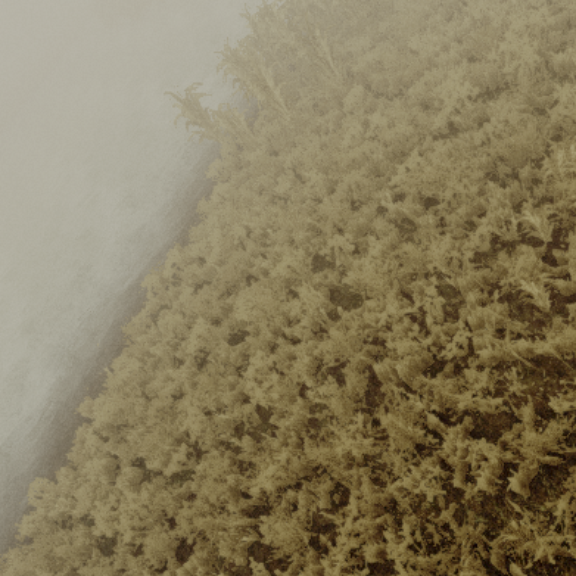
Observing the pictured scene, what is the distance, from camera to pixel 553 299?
5.55 meters

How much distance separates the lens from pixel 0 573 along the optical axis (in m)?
8.19

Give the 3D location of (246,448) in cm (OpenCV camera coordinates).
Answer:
(-59, 220, 659)

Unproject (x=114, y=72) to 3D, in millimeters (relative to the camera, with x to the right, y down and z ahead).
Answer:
(-10459, -12905, 27069)

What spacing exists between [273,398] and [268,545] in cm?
177

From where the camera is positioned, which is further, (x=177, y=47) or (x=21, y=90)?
(x=21, y=90)

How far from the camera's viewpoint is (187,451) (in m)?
7.54

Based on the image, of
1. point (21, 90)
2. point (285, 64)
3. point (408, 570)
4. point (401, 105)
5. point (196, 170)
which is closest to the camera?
point (408, 570)

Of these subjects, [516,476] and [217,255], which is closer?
[516,476]

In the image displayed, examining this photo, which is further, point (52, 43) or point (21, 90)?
point (52, 43)

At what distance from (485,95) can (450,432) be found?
5674 millimetres

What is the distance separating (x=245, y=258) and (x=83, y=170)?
49.0 feet

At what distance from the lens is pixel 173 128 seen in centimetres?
1600

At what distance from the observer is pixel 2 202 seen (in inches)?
1080

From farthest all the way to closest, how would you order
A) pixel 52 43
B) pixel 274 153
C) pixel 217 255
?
1. pixel 52 43
2. pixel 274 153
3. pixel 217 255

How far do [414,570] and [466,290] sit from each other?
125 inches

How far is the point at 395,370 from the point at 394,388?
1.98 ft

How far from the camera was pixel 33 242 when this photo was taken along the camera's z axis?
19.2m

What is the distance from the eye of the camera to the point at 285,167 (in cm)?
940

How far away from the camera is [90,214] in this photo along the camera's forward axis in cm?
1660

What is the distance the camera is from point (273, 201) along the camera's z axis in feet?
32.3

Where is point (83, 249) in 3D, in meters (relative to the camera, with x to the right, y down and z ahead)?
(-6.83, -1.30, 15.21)

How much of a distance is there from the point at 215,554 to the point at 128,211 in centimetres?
1094
